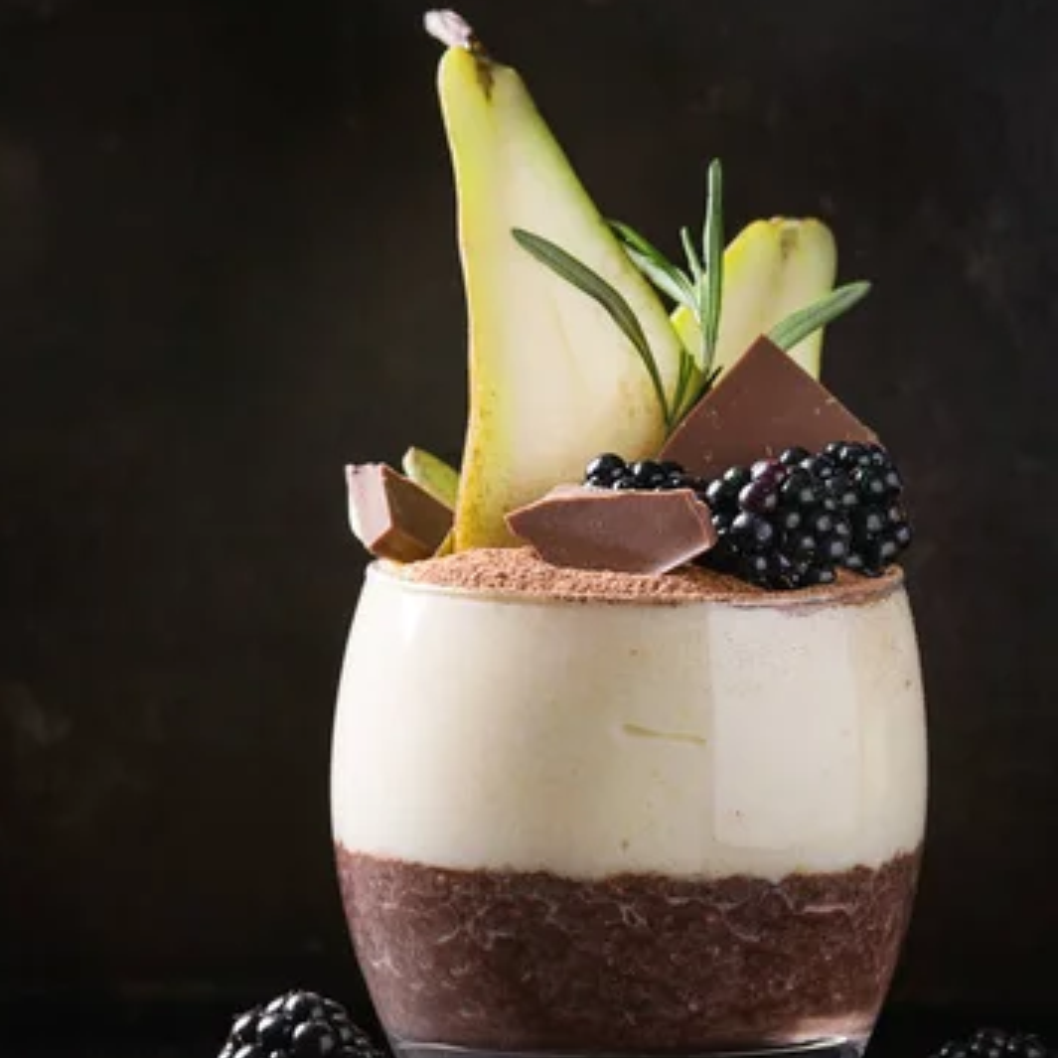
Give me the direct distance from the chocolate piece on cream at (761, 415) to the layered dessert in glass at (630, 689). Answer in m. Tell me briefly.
Approximately 0.044 meters.
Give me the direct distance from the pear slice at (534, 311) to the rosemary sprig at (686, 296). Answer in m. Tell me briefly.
Approximately 0.024 meters.
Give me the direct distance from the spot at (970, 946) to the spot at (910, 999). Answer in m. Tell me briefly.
Approximately 0.014 meters.
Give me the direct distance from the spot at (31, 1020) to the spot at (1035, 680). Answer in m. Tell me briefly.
Approximately 0.178 meters.
